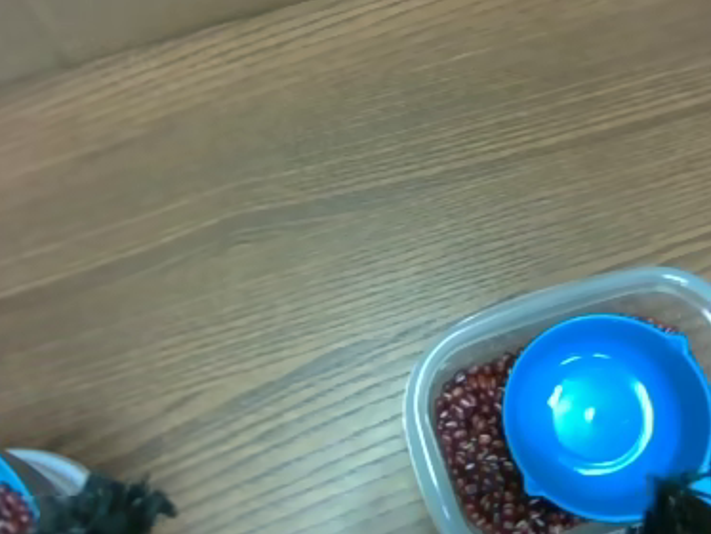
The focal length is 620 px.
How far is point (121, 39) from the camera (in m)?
0.430
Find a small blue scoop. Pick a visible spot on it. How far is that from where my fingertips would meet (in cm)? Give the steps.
Where the fingertips would meet: pixel (399, 514), depth: about 9.5 cm
Small blue scoop: pixel (607, 397), depth: about 29.2 cm
Ahead = object depth - fingertip depth = 29.2 - 9.5 = 19.7 cm
Right of the fingertips: about 9.8 cm
Down from the fingertips: about 1.7 cm
Total distance = sqrt(ahead^2 + right^2 + down^2) = sqrt(19.7^2 + 9.8^2 + 1.7^2) = 22.1 cm
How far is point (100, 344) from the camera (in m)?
0.366
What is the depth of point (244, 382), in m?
0.355
